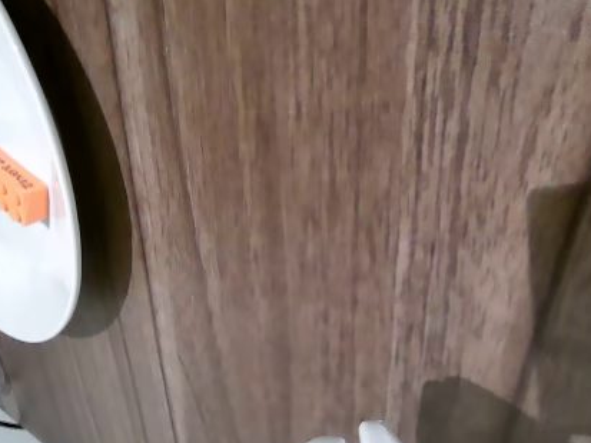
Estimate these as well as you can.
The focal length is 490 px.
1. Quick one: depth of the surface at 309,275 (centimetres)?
About 14.8 centimetres.
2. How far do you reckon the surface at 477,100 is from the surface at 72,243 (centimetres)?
About 14.6 centimetres.
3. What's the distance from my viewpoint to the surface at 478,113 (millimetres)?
About 106 millimetres.
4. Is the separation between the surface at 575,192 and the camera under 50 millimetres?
No.
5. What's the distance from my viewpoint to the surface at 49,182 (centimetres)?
About 21.3 centimetres.
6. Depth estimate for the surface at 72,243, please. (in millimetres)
About 183 millimetres.
